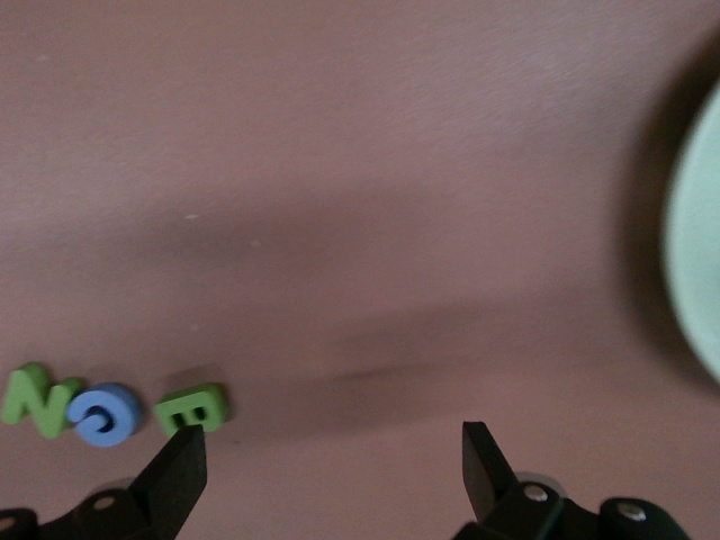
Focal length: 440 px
How much distance separates the camera from the surface at 264,213 (mm)?
195 mm.
Find the depth of the surface at 237,442. Answer in mm.
224 mm.
Where along the depth axis is the surface at 515,41, counting from the camera (mm)?
176 mm.
For the log: distance between the surface at 403,300 and the surface at 51,258 (mm)?
166 mm.
How far from the surface at 432,177 is the surface at 264,213 (mm)?
76 mm.
Estimate the real-world distance between the surface at 237,442 and the surface at 515,41. Answer in mm.
227 mm.
For this image, determine the depth of the surface at 403,300. Answer in mm.
203 mm.
